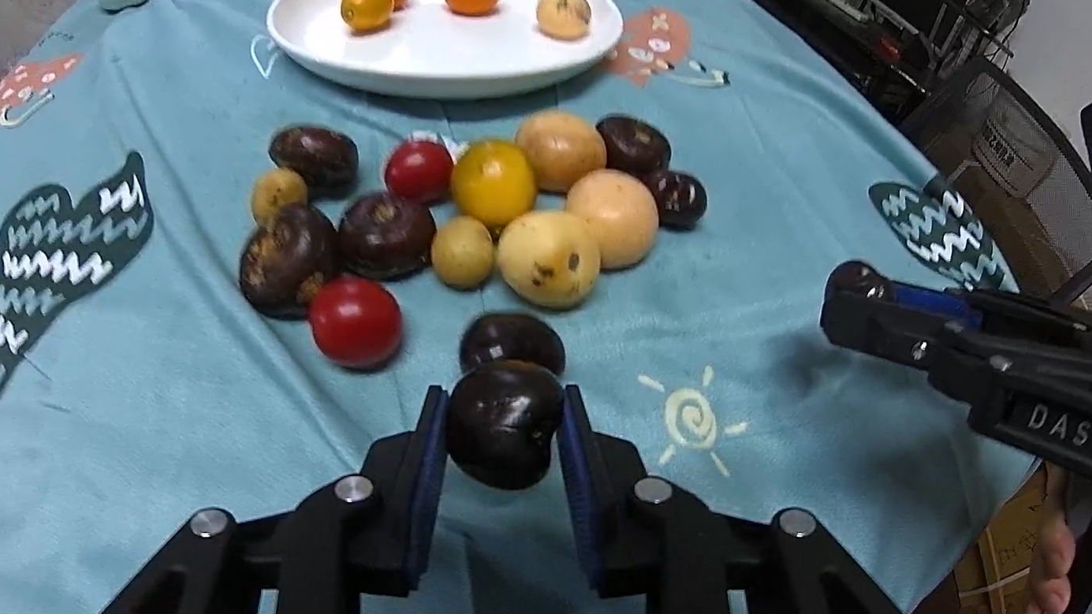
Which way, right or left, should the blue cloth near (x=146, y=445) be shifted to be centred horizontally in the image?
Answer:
right
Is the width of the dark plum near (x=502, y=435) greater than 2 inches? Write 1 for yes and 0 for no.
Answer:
0
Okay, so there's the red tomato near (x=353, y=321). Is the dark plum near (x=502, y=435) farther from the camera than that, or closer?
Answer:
closer
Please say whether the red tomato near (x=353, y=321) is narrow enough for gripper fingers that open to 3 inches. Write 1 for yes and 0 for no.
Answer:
1
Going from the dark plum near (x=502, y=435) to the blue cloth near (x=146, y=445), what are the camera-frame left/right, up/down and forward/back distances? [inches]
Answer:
5.3 left; 1.1 down; 1.2 forward
